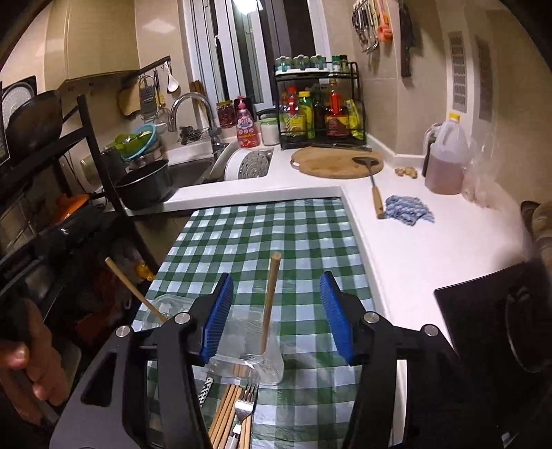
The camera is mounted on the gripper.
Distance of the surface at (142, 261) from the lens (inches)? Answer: 32.2 in
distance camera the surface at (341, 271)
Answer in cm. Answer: 40.8 cm
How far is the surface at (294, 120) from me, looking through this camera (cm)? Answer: 86.2 cm
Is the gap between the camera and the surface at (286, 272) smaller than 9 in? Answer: nope
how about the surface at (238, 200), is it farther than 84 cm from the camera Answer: nope
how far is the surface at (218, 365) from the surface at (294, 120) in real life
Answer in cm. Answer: 92.6 cm
